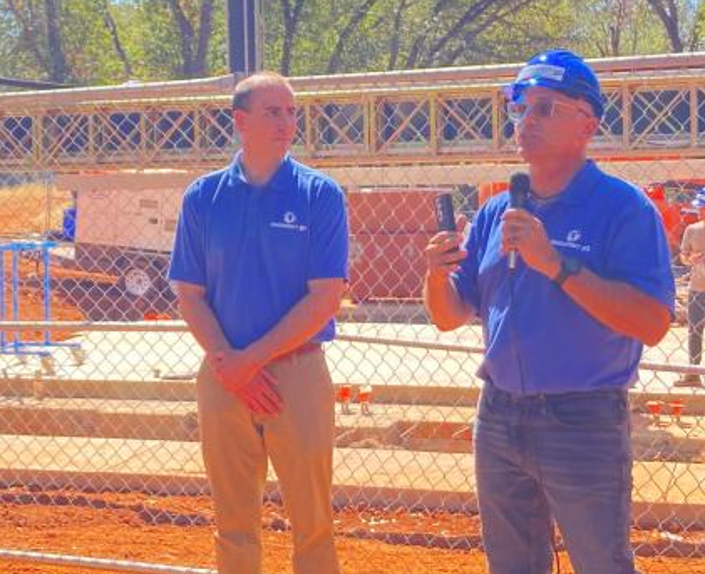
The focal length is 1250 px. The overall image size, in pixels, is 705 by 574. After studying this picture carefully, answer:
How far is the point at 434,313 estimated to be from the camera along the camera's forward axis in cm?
370

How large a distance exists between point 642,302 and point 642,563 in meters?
4.05

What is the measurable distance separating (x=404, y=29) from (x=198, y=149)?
77.9ft

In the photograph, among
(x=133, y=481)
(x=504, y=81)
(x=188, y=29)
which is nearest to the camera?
(x=504, y=81)

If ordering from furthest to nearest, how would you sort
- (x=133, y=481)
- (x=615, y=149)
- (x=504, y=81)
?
(x=615, y=149) → (x=133, y=481) → (x=504, y=81)

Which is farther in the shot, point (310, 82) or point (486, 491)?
point (310, 82)

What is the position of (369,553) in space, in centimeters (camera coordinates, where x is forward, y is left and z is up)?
(703, -9, -146)

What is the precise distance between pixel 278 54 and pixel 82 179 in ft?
49.3

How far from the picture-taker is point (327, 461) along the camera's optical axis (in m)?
4.17

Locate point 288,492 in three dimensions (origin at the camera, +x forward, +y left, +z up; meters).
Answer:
(4.22, 0.22, -0.68)

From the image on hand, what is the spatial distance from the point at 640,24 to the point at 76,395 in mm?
36543

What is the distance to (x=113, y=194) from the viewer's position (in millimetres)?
21343

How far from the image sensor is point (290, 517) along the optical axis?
14.0 ft

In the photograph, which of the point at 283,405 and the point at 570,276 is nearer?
the point at 570,276

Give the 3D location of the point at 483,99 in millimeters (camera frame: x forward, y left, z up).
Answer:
(14009, -1454, 2102)

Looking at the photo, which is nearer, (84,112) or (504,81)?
(504,81)

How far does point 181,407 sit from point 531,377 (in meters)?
7.34

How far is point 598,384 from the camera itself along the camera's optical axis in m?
3.36

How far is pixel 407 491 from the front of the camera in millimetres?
8194

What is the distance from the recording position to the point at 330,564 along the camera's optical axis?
425 cm

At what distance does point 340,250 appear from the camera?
4.11 meters

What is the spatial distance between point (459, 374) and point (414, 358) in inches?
26.7

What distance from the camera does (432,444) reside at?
975cm
